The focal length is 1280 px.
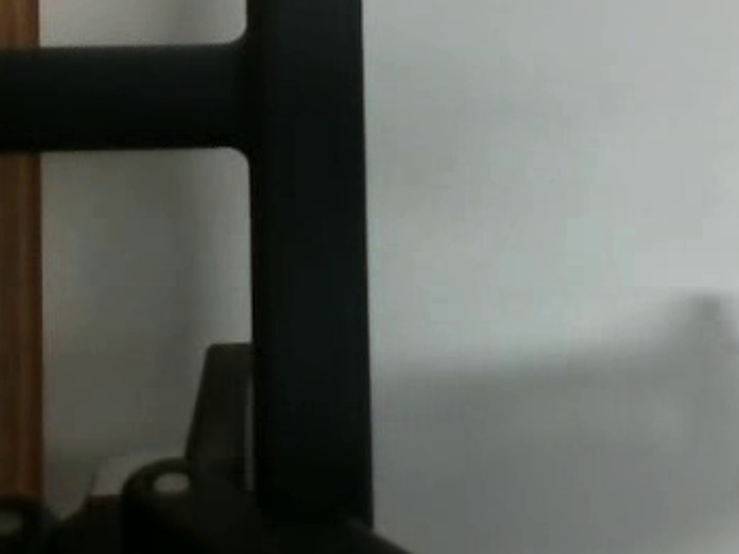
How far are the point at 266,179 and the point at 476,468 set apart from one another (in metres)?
0.083

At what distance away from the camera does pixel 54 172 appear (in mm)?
212

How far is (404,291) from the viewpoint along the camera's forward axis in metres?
0.211

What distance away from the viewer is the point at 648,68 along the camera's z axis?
212 mm

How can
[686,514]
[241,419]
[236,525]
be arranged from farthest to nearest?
[686,514], [241,419], [236,525]

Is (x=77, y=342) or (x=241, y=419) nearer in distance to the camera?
(x=241, y=419)

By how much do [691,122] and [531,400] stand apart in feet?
0.172

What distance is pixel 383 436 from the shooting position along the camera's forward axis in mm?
211

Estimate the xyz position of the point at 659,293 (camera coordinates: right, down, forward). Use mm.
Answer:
(47, 3, 211)

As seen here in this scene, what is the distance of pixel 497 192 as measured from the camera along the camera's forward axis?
0.211 meters

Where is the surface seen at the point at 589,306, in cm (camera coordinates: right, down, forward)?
(3.6, 0.5, 21.1)

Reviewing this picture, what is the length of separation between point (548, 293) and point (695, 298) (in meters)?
0.024

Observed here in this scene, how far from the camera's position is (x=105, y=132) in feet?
0.523

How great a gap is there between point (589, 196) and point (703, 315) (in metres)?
0.027

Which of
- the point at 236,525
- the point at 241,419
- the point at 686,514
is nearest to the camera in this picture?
the point at 236,525

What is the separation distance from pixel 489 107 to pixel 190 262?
5.6cm

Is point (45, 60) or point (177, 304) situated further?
point (177, 304)

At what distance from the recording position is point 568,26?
0.694 feet

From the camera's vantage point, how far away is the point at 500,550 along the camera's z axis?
8.29 inches

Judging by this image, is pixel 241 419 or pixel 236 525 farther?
pixel 241 419

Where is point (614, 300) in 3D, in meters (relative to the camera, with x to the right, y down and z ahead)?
(0.040, 0.004, 0.211)

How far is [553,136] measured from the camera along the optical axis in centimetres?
21.1
